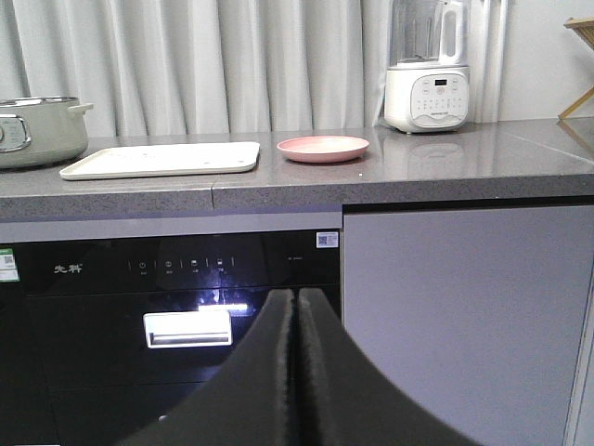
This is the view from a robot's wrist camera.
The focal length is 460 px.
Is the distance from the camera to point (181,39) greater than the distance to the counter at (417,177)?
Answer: Yes.
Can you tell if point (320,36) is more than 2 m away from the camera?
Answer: No.
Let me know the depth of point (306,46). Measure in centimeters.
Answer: 131.1 cm.
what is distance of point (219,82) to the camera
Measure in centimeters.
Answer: 133.6 cm.
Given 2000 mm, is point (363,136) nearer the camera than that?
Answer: Yes.
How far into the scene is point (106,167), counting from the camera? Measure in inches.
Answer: 37.0 in.
